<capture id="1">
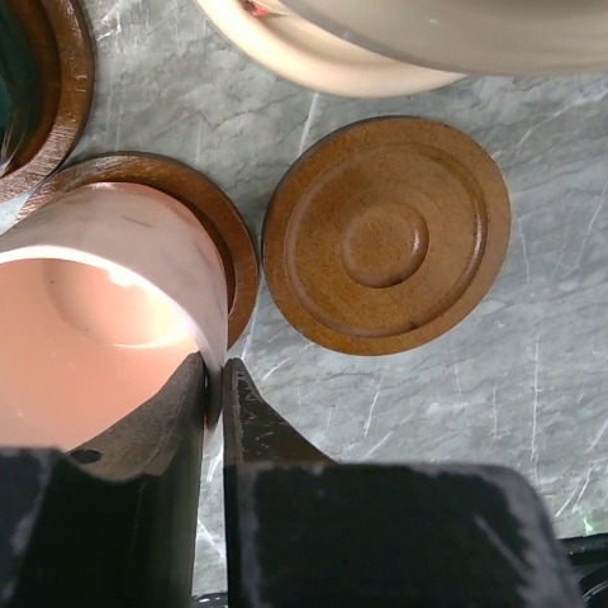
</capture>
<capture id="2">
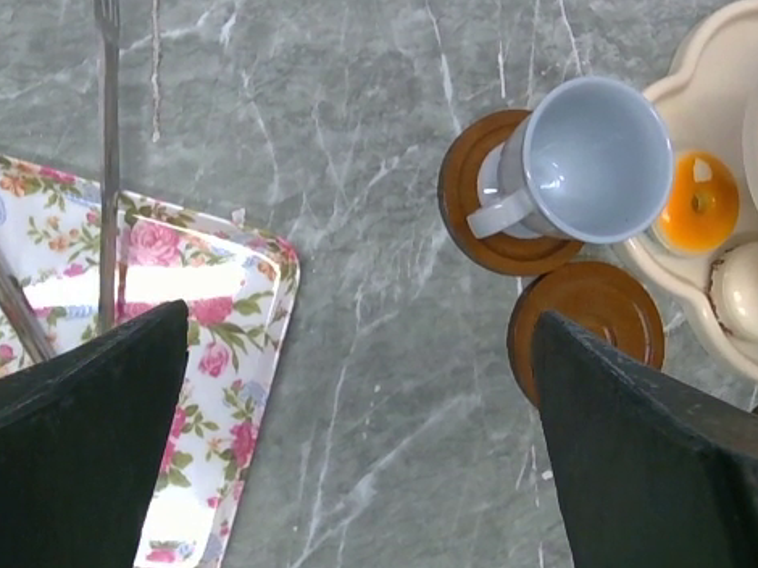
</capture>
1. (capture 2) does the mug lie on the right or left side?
right
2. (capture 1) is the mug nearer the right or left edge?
left
